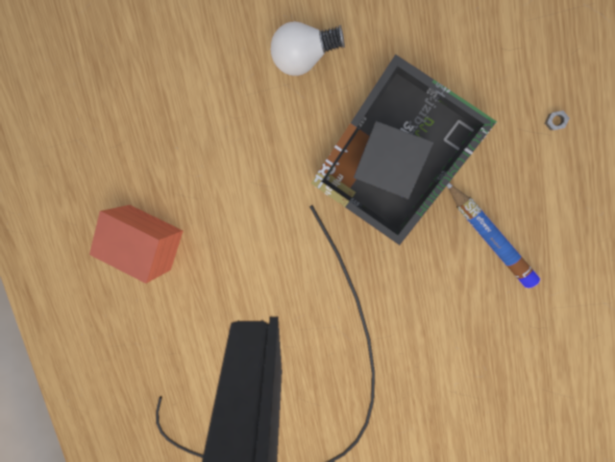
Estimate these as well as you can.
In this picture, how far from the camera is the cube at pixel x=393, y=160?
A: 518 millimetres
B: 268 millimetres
B
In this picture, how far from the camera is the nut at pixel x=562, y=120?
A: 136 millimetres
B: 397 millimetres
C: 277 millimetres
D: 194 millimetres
C
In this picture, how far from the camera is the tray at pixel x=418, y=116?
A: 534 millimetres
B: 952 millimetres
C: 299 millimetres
C
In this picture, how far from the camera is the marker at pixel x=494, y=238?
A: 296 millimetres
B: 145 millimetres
A
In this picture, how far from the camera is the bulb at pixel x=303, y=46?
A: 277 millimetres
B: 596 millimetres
A
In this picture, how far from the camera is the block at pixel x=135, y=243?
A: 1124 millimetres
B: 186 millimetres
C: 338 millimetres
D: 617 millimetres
C
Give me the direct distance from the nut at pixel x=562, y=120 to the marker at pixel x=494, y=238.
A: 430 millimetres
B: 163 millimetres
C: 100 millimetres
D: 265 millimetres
C
